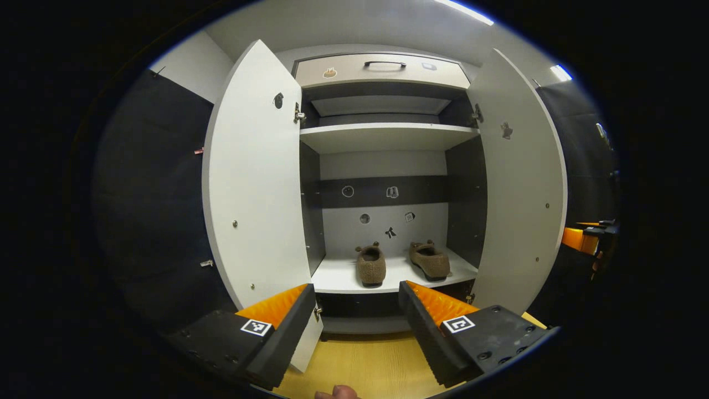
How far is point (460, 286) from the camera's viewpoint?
0.45 meters

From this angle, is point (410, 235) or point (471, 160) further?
point (410, 235)

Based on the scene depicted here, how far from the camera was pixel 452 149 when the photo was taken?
0.55 metres

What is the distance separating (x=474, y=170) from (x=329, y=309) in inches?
27.91

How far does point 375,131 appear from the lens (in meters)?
0.43

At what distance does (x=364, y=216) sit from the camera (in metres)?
0.66

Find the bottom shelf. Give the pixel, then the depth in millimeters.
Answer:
(343, 280), 456 millimeters

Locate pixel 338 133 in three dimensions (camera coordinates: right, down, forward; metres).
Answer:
(-0.041, -0.204, 0.437)

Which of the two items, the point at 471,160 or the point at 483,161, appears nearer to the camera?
the point at 483,161

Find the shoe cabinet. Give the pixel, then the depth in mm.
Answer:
(382, 136), 464 mm

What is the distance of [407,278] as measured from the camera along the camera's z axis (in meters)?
0.43

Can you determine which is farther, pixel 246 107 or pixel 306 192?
pixel 306 192

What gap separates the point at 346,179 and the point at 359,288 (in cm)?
43.1

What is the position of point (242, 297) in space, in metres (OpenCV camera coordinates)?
(-0.139, 0.135, 0.157)

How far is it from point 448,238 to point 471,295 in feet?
0.98

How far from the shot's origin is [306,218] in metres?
0.48

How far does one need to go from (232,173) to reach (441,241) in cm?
72.8

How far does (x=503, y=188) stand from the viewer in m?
0.29

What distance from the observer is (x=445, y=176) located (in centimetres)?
63.4
